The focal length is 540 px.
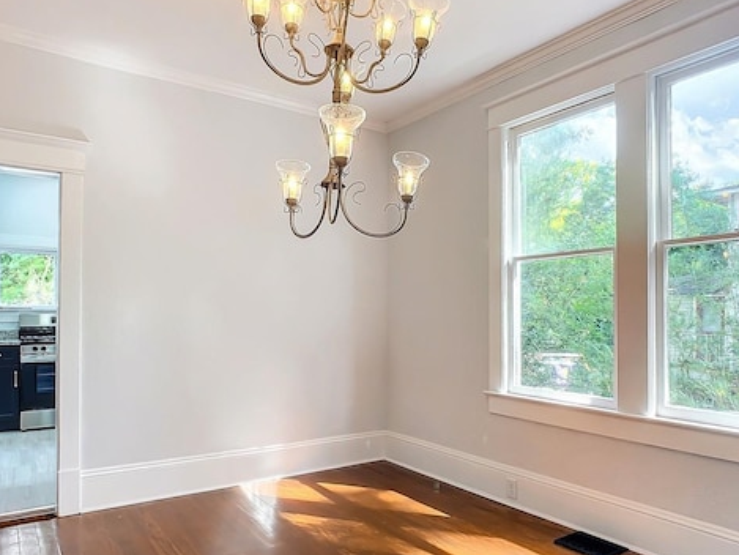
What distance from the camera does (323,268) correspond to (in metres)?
4.60

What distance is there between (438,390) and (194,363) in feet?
6.14

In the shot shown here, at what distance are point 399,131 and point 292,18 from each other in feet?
9.31

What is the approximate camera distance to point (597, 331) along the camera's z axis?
127 inches

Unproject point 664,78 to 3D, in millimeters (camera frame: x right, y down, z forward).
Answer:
(1593, -1071, 2957)

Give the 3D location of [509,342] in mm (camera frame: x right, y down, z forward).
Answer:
(979, 459, 3739)

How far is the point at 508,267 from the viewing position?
3752mm

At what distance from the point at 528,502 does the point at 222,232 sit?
2.87 m

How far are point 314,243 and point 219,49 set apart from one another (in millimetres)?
1584

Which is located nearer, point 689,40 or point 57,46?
point 689,40

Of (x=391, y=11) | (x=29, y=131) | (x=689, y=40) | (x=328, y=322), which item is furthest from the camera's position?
(x=328, y=322)

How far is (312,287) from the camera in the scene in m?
4.54

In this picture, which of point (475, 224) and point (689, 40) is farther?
point (475, 224)

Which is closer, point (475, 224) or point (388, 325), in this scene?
point (475, 224)

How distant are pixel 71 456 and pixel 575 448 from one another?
3176 millimetres

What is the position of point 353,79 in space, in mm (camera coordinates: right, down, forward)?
(-61, -797, 2266)

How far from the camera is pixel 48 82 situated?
360 cm

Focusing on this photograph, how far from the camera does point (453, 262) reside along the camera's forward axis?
13.8ft

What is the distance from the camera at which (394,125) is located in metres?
4.89

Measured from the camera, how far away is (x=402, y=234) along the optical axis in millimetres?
4767

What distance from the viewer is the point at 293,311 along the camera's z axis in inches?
175

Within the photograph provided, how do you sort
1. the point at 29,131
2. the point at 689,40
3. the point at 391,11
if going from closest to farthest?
the point at 391,11, the point at 689,40, the point at 29,131

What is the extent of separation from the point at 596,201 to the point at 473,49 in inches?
49.1
